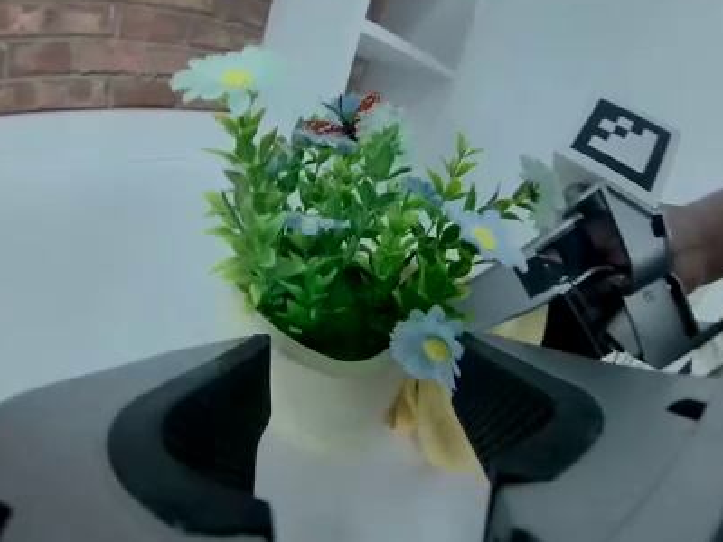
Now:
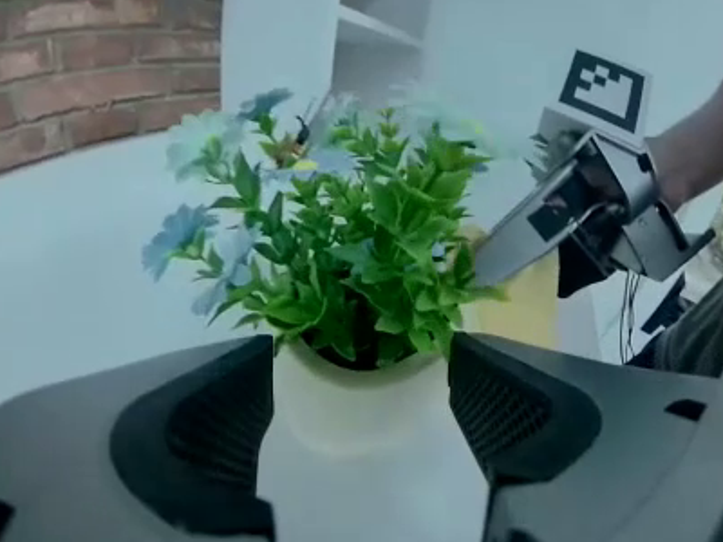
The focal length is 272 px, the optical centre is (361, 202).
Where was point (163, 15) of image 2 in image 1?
[218, 6]
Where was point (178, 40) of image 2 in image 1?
[226, 31]
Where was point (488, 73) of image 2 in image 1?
[513, 112]
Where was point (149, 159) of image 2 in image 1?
[175, 131]
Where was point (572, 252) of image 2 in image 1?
moved
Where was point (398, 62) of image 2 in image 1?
[429, 89]
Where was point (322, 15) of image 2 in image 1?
[347, 27]
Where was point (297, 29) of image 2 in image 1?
[325, 38]
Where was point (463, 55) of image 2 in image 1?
[491, 90]
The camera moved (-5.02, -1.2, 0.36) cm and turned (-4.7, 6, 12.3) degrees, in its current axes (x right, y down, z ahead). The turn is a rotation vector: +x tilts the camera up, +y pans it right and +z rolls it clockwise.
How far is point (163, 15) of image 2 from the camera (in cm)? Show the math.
Same point in image 1: (218, 6)
Lens distortion: too large to triangulate
Depth ~ 34.0 cm
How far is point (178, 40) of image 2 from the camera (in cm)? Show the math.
Same point in image 1: (226, 31)
Lens distortion: too large to triangulate
Depth ~ 37.9 cm
